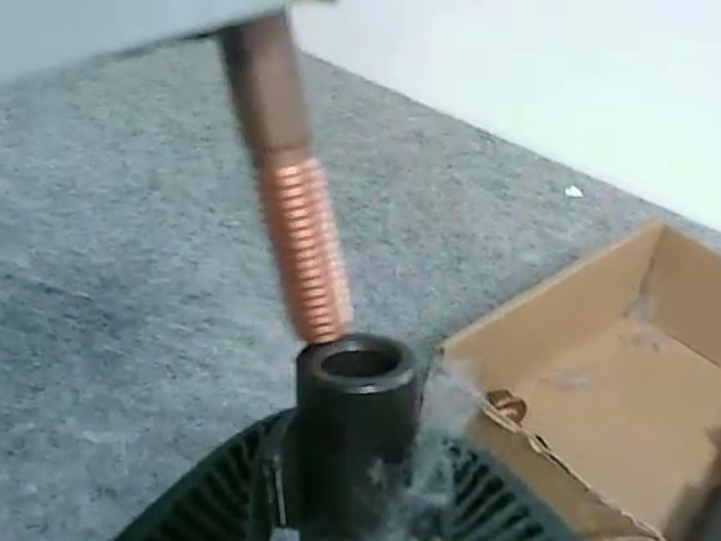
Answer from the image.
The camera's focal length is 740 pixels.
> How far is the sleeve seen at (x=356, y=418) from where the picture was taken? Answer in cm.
From where the picture was taken, the sleeve seen at (x=356, y=418) is about 10.4 centimetres away.
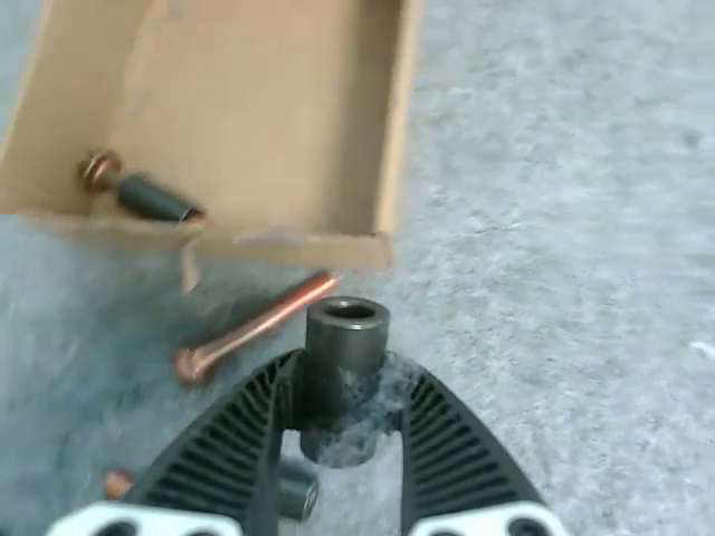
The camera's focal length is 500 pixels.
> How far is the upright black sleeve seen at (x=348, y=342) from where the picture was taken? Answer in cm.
From where the picture was taken, the upright black sleeve seen at (x=348, y=342) is about 10.4 centimetres away.
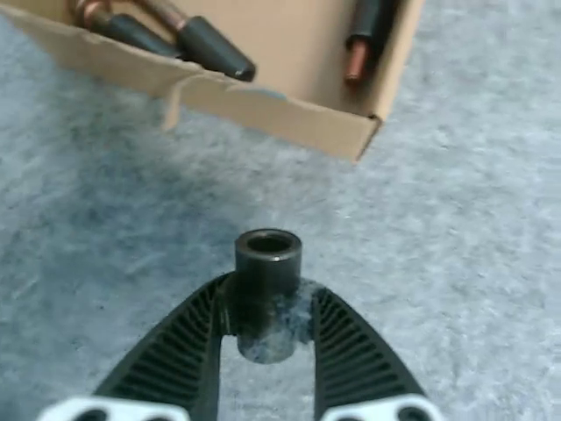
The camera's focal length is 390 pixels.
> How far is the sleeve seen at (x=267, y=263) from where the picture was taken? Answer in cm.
From where the picture was taken, the sleeve seen at (x=267, y=263) is about 9.9 centimetres away.
